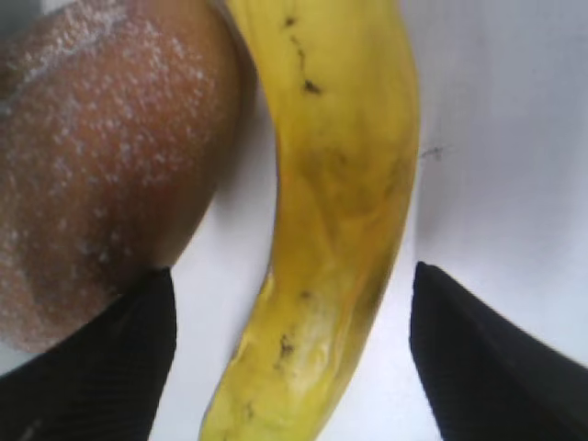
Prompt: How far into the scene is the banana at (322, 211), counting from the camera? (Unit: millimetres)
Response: 109

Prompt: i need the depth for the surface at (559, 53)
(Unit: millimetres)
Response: 118

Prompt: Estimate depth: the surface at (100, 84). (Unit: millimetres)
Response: 96

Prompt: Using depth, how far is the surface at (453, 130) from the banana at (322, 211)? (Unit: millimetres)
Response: 50

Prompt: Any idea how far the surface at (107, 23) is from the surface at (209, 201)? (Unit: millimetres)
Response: 53

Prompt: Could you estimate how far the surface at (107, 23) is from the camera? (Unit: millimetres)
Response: 102

